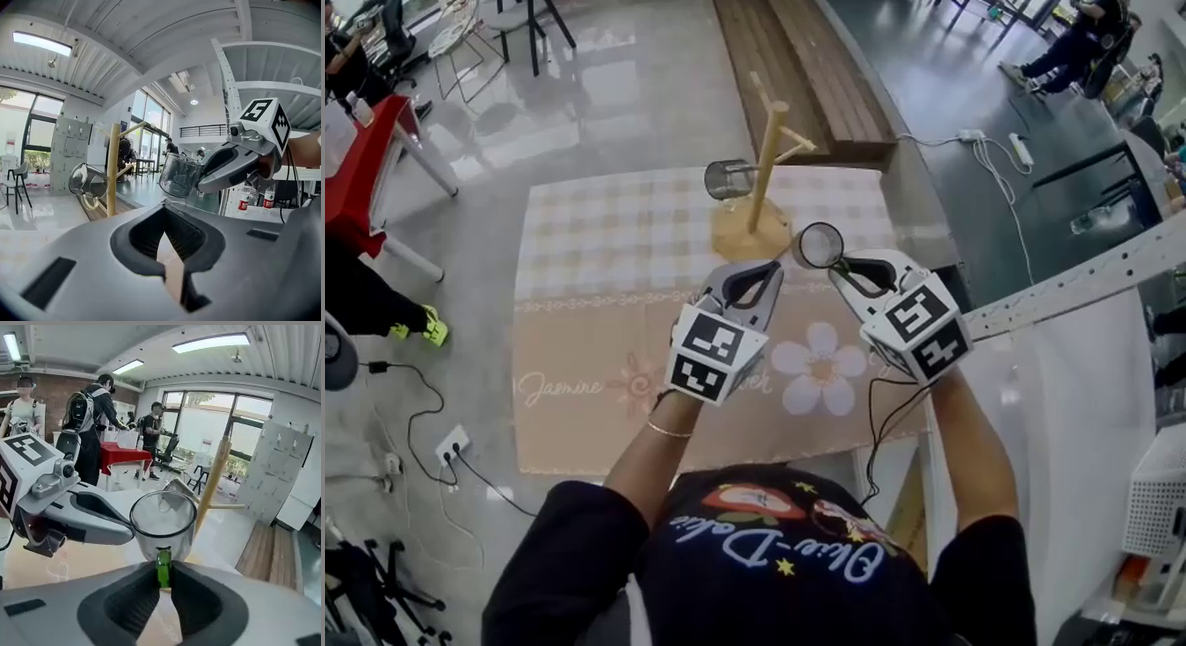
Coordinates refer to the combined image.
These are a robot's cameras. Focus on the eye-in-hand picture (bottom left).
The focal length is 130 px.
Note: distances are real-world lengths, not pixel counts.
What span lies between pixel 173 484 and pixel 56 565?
0.369m

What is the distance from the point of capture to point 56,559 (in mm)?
279

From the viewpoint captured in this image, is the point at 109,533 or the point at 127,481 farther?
the point at 127,481

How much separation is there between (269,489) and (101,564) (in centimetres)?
280.1

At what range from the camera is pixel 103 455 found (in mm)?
1546

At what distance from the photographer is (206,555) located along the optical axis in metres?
0.391

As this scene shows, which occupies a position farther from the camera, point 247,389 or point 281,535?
point 247,389

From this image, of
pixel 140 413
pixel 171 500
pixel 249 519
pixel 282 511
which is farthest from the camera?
pixel 140 413

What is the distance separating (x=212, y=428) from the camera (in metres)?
3.481

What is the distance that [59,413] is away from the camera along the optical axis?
131.70 inches

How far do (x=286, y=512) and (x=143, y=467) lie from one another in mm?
2622

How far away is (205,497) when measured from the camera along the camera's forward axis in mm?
237

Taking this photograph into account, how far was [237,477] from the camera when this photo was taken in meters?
2.965

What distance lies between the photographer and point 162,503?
0.123m

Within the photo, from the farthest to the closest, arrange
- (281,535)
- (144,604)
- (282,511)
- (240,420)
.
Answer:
(240,420) > (282,511) > (281,535) > (144,604)

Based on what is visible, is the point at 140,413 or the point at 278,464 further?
the point at 140,413

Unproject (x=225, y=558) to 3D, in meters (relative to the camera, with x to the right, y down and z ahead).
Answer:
(0.770, 0.855, 1.328)

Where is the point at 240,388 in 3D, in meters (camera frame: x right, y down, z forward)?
(1.859, -2.346, 2.508)

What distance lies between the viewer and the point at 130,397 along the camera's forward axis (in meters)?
4.561

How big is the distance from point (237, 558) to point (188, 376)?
4.503m

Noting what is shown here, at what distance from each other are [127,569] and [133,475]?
3.161 metres

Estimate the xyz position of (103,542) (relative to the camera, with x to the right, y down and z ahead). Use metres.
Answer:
(-0.067, 0.065, 0.142)

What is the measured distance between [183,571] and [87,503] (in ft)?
0.514
